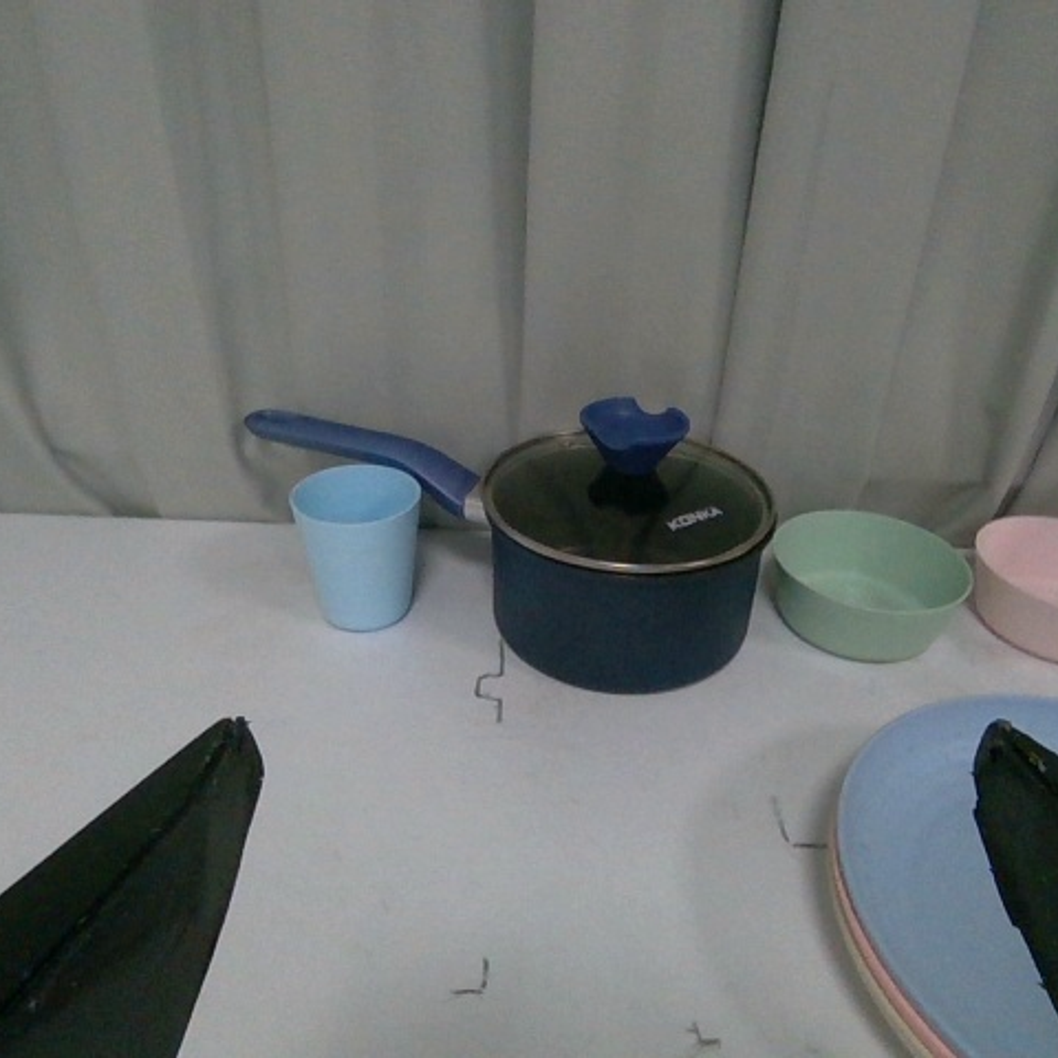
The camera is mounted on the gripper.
### I'm curious how wide the light blue cup at column 349, row 571 is. Measure in cm.
6.5 cm

### What distance separates the light blue cup at column 349, row 571 from the camera? Measure in cm.
51.9 cm

